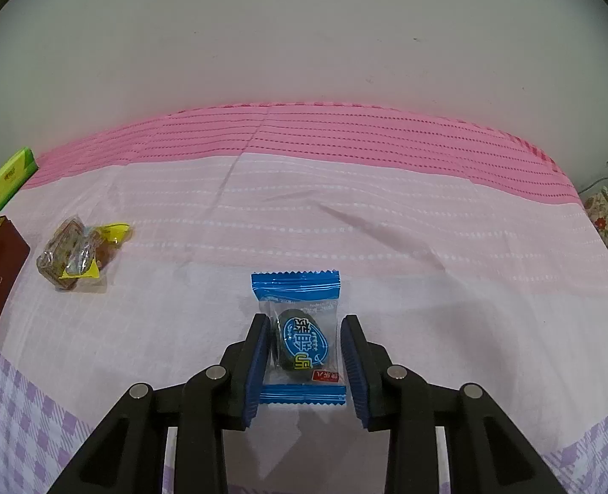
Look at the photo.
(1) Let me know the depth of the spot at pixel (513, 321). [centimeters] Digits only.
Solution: 12.0
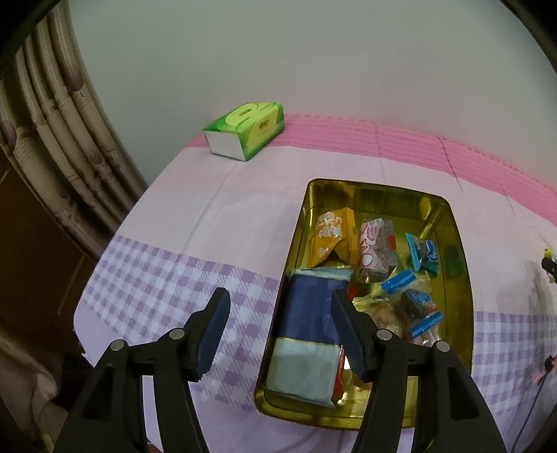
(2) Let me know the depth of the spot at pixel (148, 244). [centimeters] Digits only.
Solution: 27.9
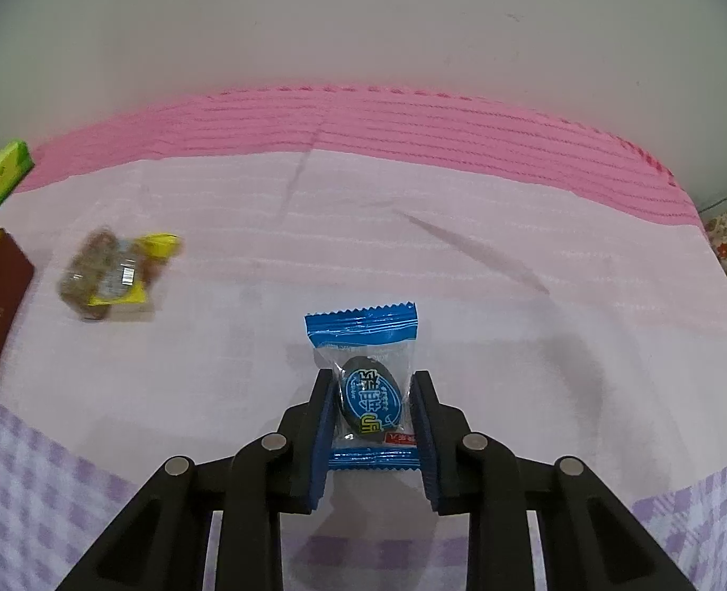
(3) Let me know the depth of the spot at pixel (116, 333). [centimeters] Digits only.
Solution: 14.5
